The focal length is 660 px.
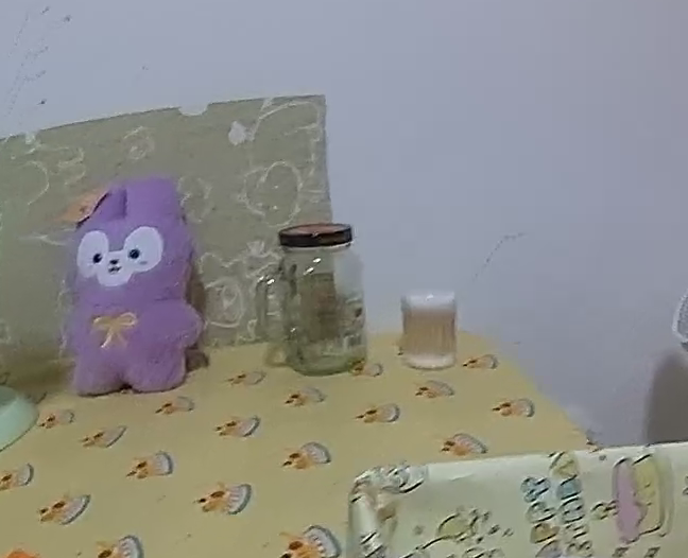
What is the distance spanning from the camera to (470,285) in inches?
30.48

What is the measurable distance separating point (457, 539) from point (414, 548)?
0.018 meters

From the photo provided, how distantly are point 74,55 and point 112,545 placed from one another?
53.5 centimetres

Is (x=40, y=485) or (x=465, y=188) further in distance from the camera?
(x=465, y=188)

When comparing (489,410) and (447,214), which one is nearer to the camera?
(489,410)

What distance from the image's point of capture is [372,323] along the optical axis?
0.766m

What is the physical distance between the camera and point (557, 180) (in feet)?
2.508

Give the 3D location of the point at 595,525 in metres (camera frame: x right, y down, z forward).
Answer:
(0.112, 0.100, 0.256)

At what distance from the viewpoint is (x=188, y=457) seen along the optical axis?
47.5cm

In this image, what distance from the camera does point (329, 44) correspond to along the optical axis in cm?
69.8

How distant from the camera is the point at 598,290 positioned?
0.799 m

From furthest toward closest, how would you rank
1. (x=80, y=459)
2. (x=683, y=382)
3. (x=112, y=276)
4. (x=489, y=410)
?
(x=683, y=382) → (x=112, y=276) → (x=489, y=410) → (x=80, y=459)

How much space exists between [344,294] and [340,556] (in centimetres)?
31.9

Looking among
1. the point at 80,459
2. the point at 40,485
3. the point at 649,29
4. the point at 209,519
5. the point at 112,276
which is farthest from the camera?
the point at 649,29

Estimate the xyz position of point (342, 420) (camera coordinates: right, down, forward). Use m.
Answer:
(-0.001, 0.117, 0.532)

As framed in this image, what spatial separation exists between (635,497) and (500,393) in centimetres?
32.3

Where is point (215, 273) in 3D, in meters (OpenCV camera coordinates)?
(-0.143, -0.009, 0.729)

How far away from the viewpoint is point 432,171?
29.22 inches

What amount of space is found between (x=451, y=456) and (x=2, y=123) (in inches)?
23.05

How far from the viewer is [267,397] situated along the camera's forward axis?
1.931 ft

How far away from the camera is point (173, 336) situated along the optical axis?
0.623 metres

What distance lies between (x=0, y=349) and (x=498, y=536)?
65.2cm
